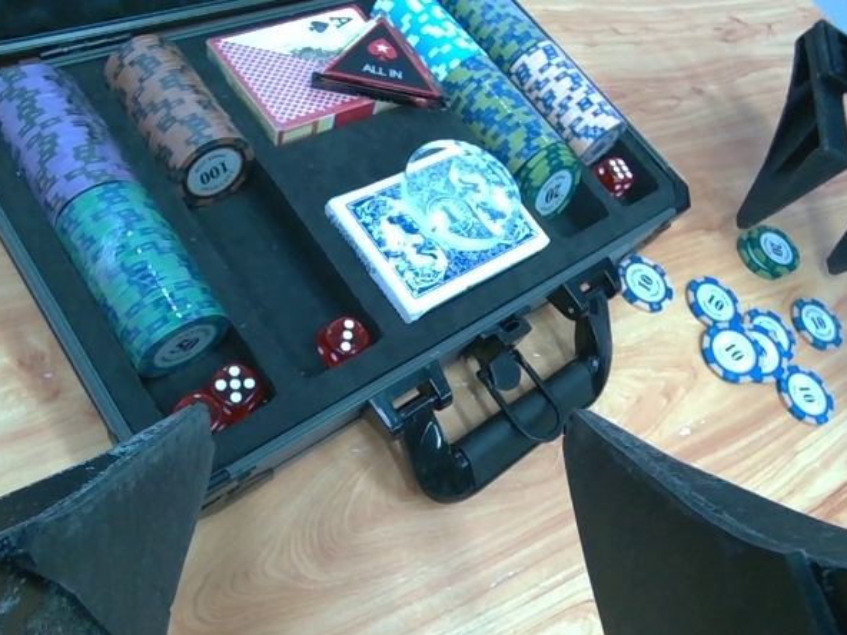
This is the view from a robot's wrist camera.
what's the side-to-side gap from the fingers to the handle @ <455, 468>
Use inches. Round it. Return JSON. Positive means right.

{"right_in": 1}

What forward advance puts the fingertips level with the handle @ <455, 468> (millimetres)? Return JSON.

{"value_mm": 51}

